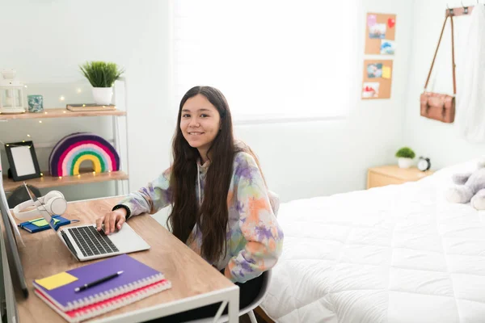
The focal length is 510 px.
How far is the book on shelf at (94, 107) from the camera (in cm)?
268.9
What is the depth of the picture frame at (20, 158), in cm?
263.9
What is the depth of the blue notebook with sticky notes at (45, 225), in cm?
176.5
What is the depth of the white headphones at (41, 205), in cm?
184.5
